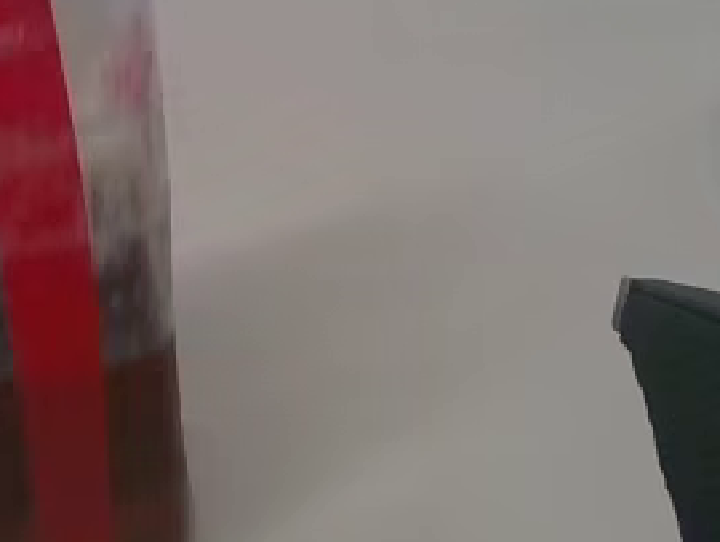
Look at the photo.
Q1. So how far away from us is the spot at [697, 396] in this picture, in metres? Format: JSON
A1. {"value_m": 0.096}

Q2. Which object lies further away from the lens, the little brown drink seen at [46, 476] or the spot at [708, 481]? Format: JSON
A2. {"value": "little brown drink seen at [46, 476]"}

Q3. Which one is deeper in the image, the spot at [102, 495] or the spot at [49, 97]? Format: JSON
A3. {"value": "spot at [102, 495]"}

